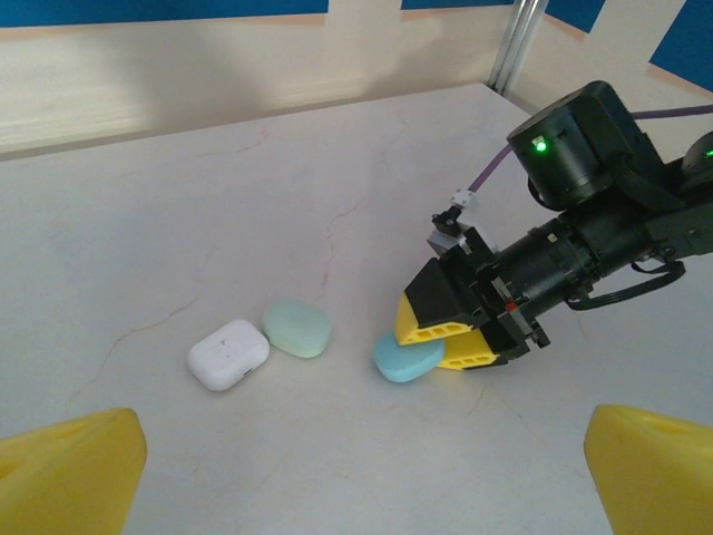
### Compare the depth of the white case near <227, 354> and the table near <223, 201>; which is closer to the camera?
the white case

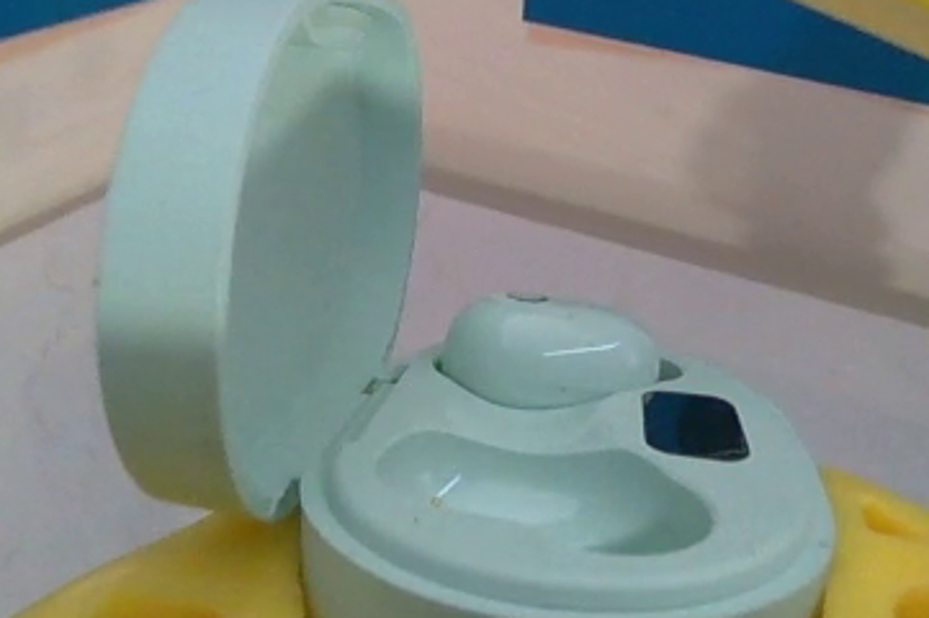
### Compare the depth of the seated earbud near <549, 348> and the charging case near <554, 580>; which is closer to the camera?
the charging case

